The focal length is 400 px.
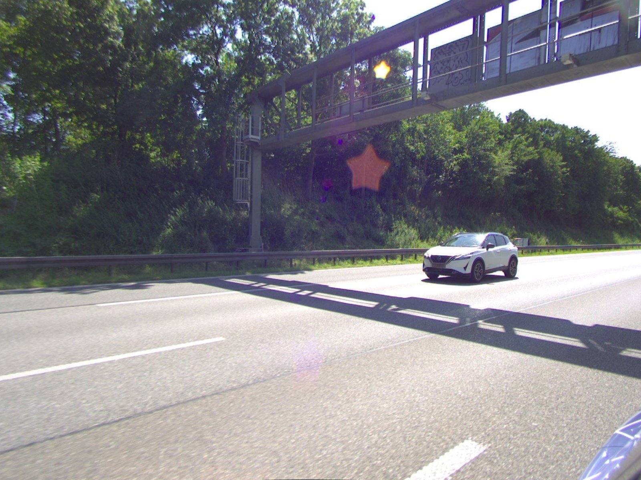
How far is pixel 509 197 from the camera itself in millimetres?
49336

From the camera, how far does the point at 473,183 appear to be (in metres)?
40.5

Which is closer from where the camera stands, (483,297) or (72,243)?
(483,297)

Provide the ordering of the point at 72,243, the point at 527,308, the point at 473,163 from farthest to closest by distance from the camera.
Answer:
the point at 473,163 > the point at 72,243 > the point at 527,308

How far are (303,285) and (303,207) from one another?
15908 millimetres

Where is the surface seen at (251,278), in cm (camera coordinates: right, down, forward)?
(-233, 124, 1334)

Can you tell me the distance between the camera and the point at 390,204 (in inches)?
1316

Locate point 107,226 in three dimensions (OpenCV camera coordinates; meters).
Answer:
(-8.72, -0.53, 16.06)

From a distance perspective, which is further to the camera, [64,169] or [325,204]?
[325,204]

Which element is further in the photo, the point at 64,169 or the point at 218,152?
the point at 218,152

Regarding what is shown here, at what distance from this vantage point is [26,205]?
15671 millimetres

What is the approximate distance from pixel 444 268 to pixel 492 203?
136ft

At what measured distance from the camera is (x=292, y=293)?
9.95 metres

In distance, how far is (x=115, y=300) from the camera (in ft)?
28.0

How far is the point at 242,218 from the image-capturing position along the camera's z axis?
807 inches

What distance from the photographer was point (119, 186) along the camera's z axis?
1877 cm

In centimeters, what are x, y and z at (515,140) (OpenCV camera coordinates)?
(2423, -1201, 5023)

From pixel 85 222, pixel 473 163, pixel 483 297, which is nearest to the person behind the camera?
pixel 483 297

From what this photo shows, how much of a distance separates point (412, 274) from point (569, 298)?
603cm

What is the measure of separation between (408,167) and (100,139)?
90.3 ft

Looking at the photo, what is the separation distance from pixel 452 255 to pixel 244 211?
443 inches

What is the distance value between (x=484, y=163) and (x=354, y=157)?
19.9 m

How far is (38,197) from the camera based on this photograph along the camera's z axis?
1650 centimetres
